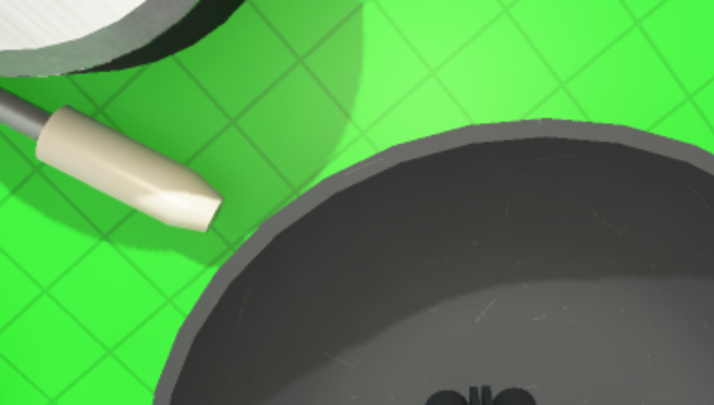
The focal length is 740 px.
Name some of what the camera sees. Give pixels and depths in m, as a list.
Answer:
- bowl (569, 306): 0.154 m
- plug (83, 148): 0.147 m

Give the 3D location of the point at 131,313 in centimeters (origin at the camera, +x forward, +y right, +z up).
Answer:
(16.6, -4.9, -2.5)

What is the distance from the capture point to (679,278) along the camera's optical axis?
145 mm

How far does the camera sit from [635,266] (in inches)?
5.80

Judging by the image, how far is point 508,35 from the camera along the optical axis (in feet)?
0.485

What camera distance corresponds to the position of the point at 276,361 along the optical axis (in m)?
0.152

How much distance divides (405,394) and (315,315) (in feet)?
0.095

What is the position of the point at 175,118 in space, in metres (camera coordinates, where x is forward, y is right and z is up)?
(0.156, -0.036, 0.016)

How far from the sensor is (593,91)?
0.487 feet

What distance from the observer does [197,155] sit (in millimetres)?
158

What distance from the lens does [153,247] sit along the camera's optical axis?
16.2 cm

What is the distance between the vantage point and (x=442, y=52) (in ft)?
0.491
